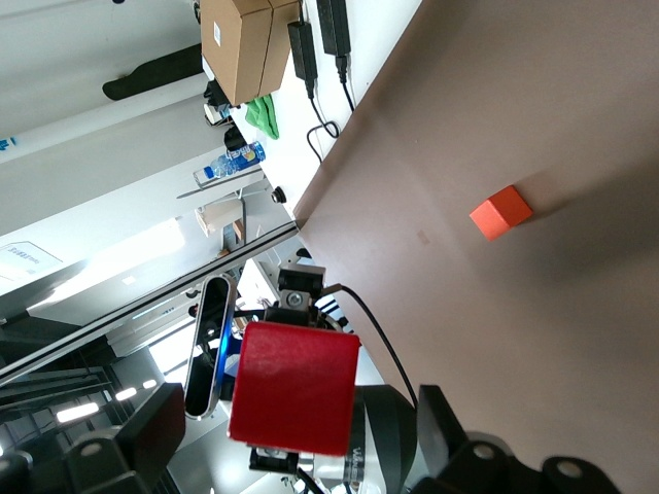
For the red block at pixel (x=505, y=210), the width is 3 inches.
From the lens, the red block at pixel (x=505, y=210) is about 21 inches away.
